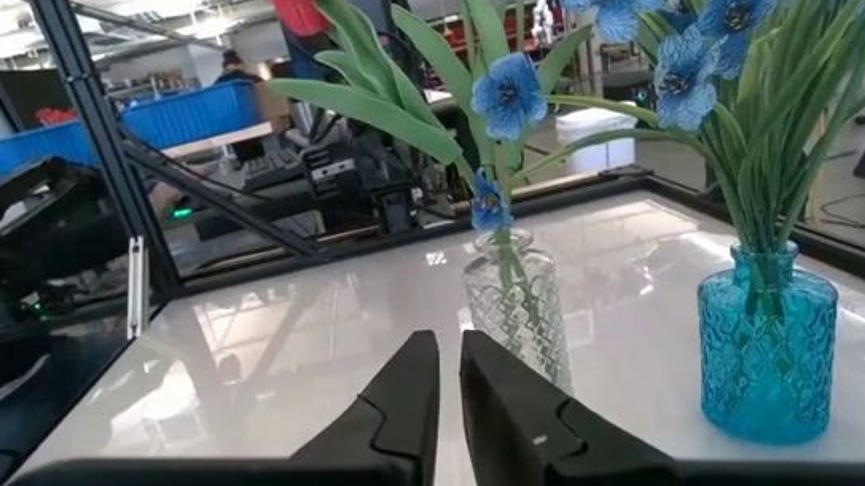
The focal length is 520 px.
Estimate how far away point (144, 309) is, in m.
0.659
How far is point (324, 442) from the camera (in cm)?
6.1
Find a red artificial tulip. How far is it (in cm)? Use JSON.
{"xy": [293, 8], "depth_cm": 30.3}
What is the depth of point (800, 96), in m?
0.227
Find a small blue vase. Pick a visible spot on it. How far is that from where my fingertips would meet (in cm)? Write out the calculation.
Where the fingertips would meet: at (451, 353), depth ≈ 10.9 cm
Small blue vase: at (768, 303), depth ≈ 27.0 cm
Ahead = object depth - fingertip depth = 27.0 - 10.9 = 16.1 cm
Right of the fingertips ≈ 18.4 cm
Down from the fingertips ≈ 0.1 cm
Total distance = √(ahead² + right² + down²) = √(16.1² + 18.4² + 0.1²) = 24.4 cm
